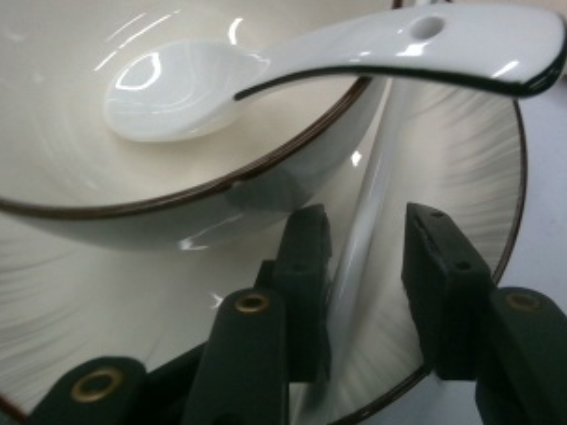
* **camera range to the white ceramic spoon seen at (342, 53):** 7 centimetres
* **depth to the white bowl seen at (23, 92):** 12 centimetres
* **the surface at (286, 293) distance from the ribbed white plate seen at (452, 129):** 10 centimetres
